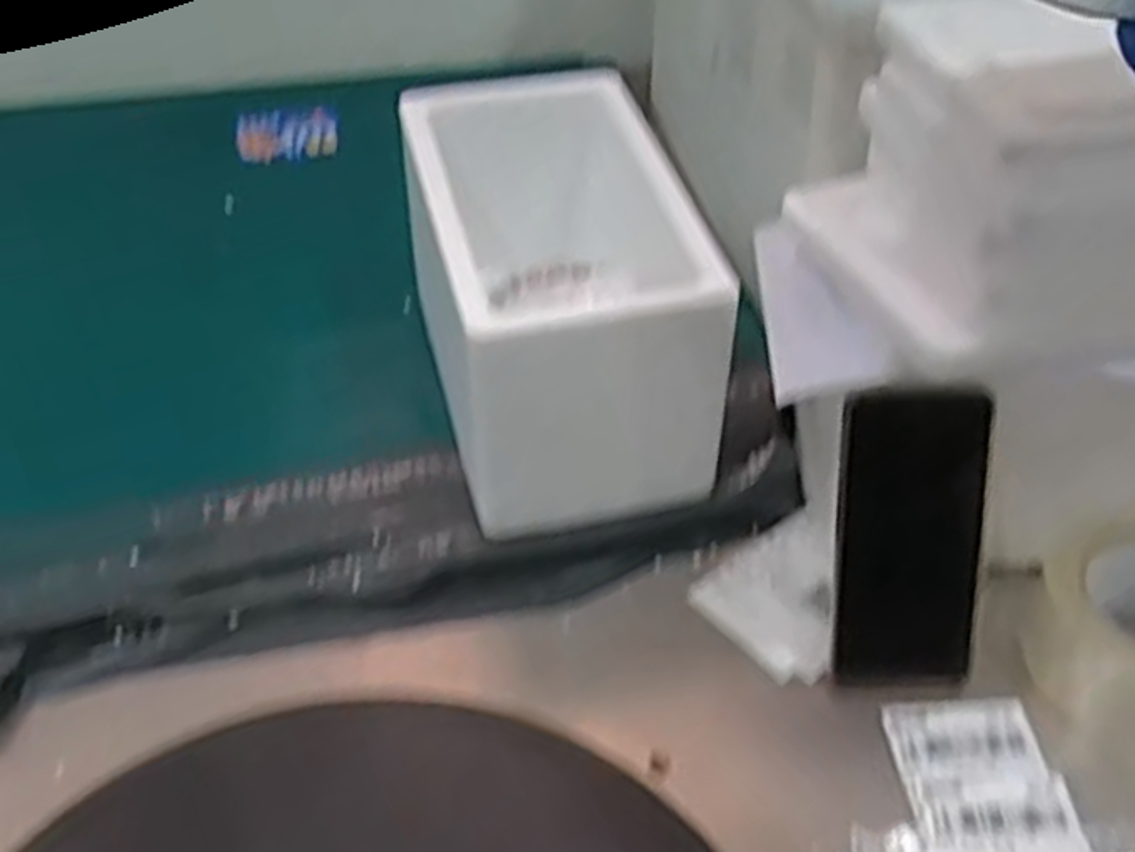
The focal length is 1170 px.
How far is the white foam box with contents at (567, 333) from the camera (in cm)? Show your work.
Edges: (573, 70), (573, 526)
Real span parallel to the image plane ~ 29.1 cm
Span in the image = 526 - 70 = 456 px
Distance from the camera = focal length * real span / span in the image = 1170 * 29.1 / 456 = 74.7 cm
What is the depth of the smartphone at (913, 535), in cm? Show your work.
Edges: (921, 389), (896, 684)
Real span parallel to the image plane ~ 15.4 cm
Span in the image = sqrt((921 - 896)**2 + (684 - 389)**2) = 296 px
Distance from the camera = focal length * real span / span in the image = 1170 * 15.4 / 296 = 60.9 cm
